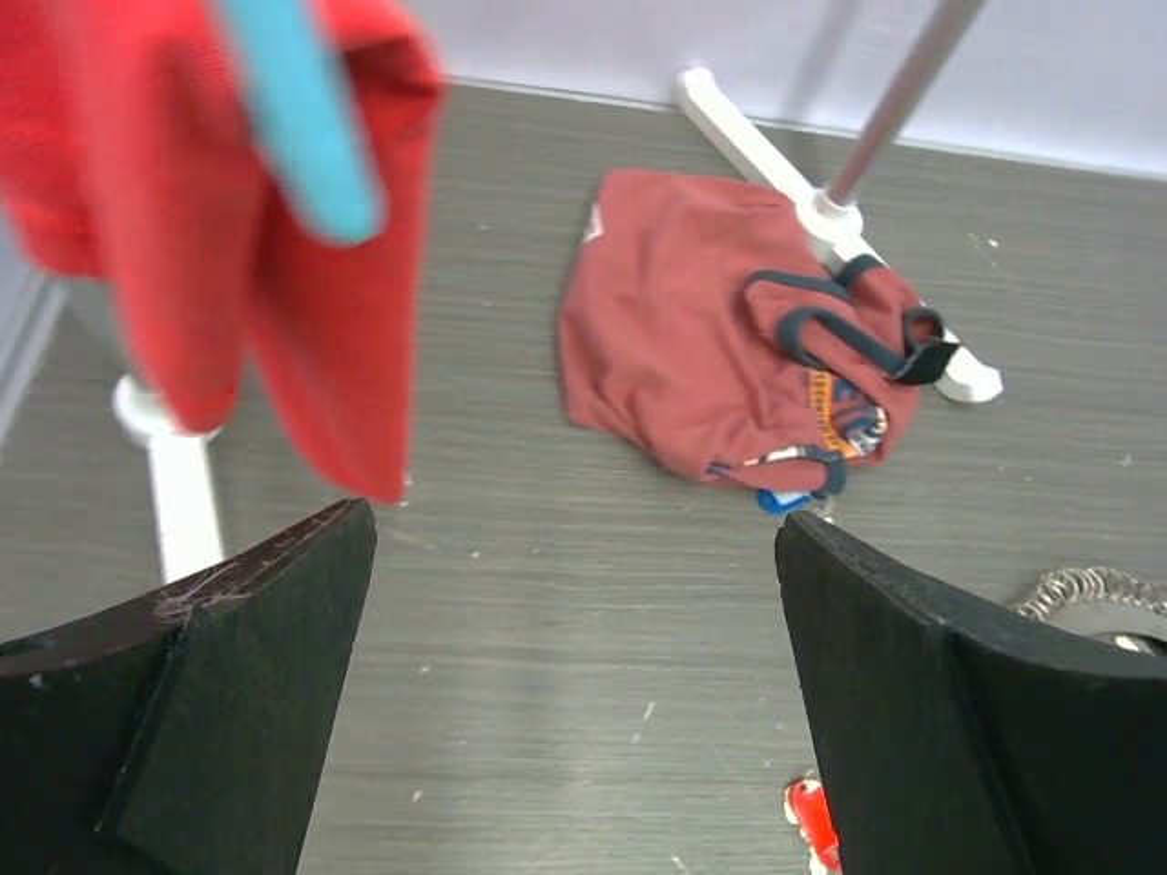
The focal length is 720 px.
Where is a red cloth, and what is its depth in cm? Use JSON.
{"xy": [135, 181], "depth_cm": 11.7}
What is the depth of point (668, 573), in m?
0.448
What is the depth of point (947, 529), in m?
0.486
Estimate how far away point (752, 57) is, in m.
0.606
